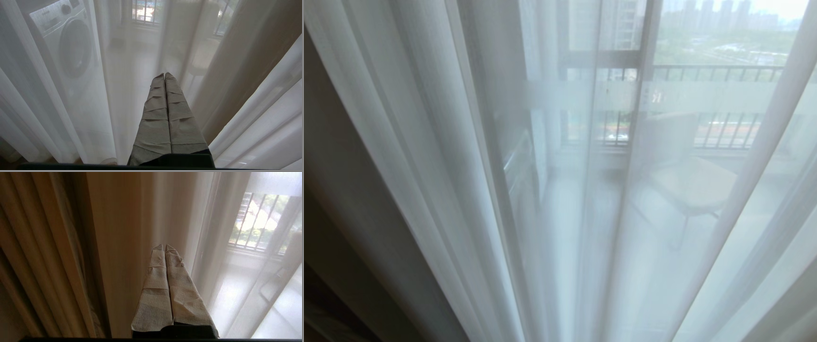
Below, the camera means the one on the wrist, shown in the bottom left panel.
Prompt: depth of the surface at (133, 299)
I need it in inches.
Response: 26.3

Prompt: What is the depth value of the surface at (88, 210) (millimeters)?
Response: 514

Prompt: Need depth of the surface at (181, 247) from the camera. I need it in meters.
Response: 0.534

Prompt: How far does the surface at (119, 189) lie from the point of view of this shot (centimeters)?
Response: 43.7

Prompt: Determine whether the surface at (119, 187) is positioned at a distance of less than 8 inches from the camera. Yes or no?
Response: no

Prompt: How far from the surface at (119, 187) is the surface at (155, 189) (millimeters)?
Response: 104

